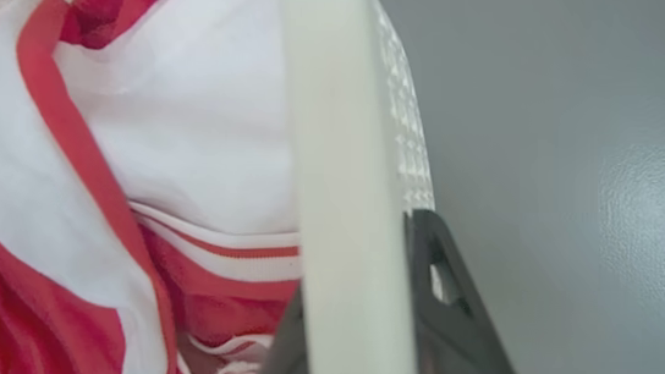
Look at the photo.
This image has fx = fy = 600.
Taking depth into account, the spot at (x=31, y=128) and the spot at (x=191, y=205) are 5.7 cm apart.
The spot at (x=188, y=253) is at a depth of 19.9 cm.
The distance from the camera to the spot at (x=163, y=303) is 20.4 cm.
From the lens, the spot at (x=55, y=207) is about 19.7 cm away.
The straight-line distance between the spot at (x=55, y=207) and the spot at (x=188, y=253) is 4.5 cm.
